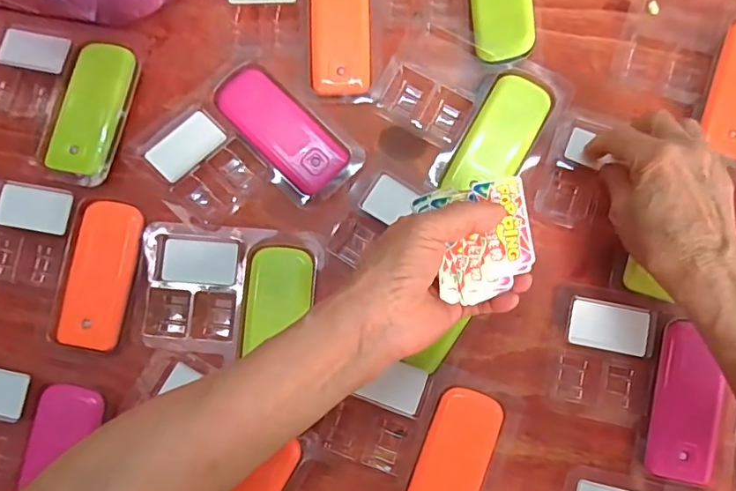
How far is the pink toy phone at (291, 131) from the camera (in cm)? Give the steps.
Edge pixels: (226, 79), (333, 179)
Actual span across the view ≈ 10.8 cm
Apparent span = √((333 − 226)² + (179 − 79)²) = 146 px
Focal length ≈ 510 px
Depth = focal length × actual span / apparent span = 510 × 10.8 / 146 = 37.7 cm
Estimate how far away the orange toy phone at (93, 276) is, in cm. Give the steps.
Edge pixels: (117, 202), (83, 348)
Actual span across the view ≈ 10.6 cm
Apparent span = √((117 − 83)² + (348 − 202)²) = 150 px
Depth = focal length × actual span / apparent span = 510 × 10.6 / 150 = 36.0 cm
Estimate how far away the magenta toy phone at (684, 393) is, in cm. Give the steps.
Edge pixels: (690, 324), (667, 480)
Actual span across the view ≈ 10.6 cm
Apparent span = √((690 − 667)² + (480 − 324)²) = 158 px
Depth = focal length × actual span / apparent span = 510 × 10.6 / 158 = 34.2 cm
